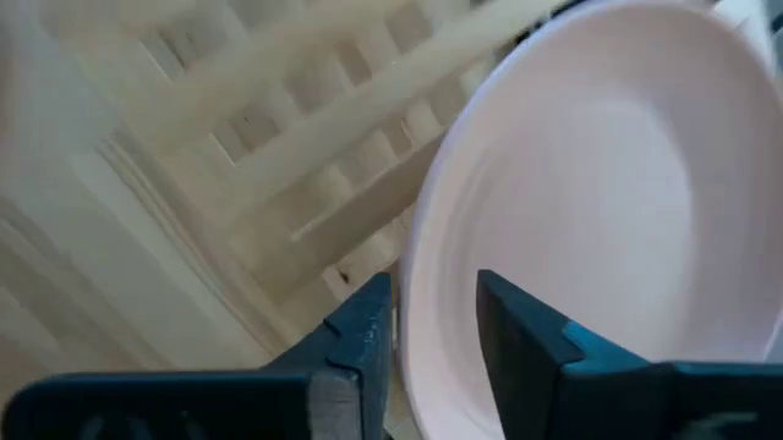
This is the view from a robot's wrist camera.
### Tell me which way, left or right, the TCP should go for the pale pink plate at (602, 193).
right

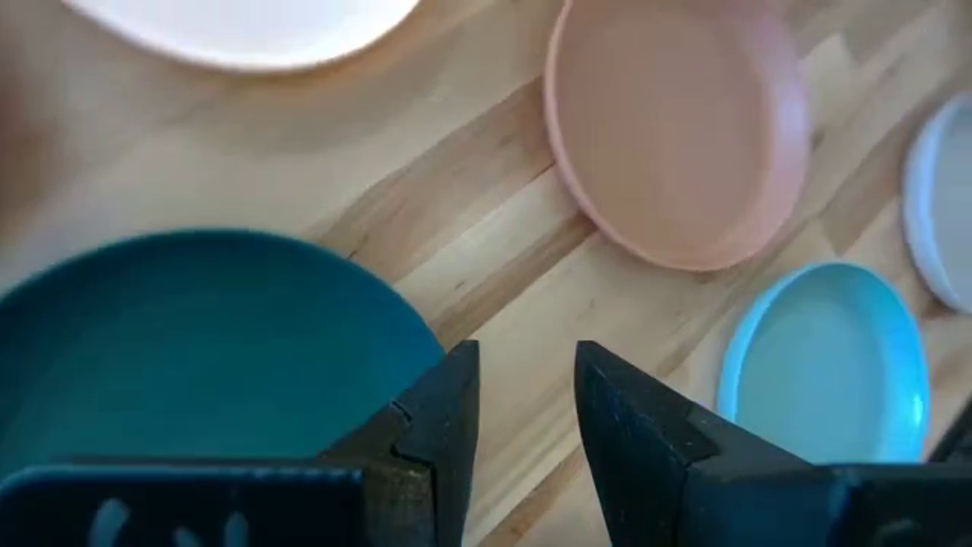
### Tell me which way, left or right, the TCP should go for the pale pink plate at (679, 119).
right

